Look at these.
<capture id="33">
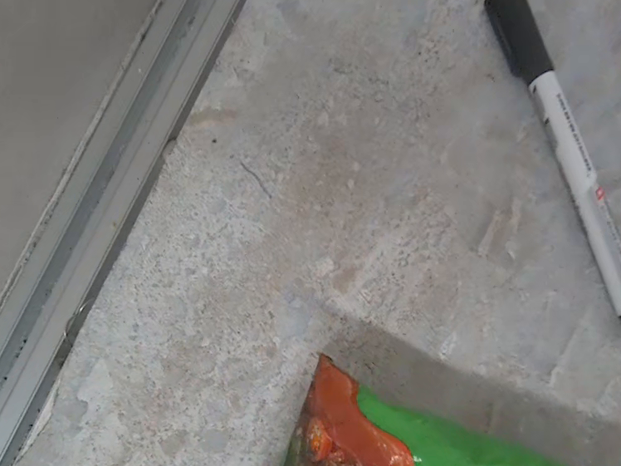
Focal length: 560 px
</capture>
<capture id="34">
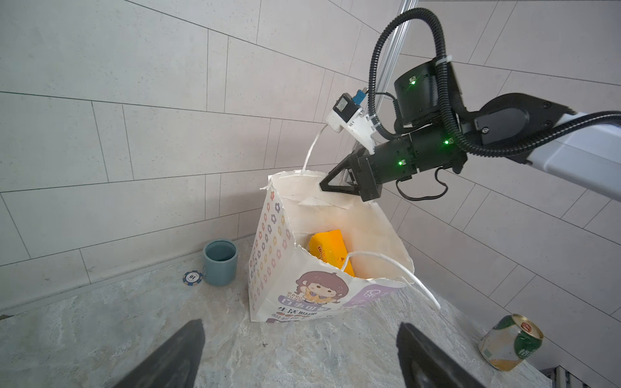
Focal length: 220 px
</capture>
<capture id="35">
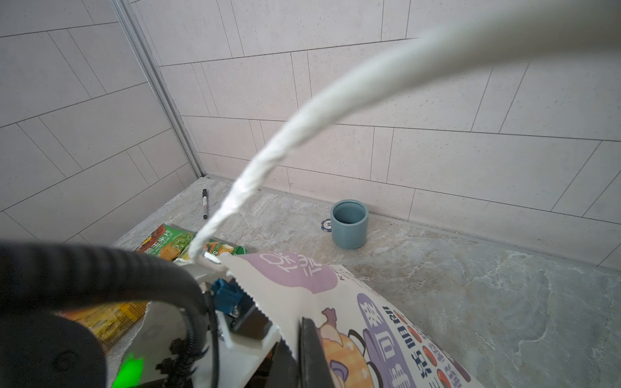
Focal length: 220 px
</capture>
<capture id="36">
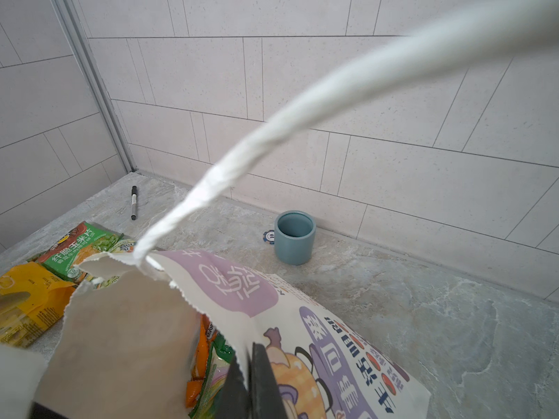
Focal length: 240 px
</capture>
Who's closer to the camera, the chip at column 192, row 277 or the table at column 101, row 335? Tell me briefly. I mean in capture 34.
The table, by the look of it.

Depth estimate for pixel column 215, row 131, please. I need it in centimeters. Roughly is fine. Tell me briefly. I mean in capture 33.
Approximately 25 cm.

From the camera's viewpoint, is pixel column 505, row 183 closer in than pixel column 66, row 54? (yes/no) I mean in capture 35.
Yes.

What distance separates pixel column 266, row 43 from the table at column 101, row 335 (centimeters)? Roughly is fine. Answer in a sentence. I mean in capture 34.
It's about 60 cm.

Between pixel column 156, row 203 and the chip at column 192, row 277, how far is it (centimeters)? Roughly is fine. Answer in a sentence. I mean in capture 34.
They're about 17 cm apart.

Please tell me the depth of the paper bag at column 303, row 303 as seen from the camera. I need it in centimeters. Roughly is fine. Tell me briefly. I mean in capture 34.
Looks like 36 cm.

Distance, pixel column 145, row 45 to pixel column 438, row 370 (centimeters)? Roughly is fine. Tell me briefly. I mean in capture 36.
~77 cm

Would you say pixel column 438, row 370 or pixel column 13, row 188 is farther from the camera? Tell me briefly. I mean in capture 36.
pixel column 13, row 188

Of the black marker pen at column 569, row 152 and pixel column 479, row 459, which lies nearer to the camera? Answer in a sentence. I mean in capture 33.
Pixel column 479, row 459 is closer to the camera.

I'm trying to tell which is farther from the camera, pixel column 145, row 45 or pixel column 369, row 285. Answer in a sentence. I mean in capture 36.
It's pixel column 145, row 45.

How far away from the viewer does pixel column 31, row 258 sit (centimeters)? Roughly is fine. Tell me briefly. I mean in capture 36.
Depth: 44 cm.

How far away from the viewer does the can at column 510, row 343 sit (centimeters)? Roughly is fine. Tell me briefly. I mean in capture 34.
Looks like 46 cm.

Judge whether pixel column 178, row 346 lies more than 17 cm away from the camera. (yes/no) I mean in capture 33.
Yes.

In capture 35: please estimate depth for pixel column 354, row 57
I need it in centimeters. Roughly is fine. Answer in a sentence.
Its depth is about 39 cm.

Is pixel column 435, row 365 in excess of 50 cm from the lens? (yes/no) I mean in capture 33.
No.

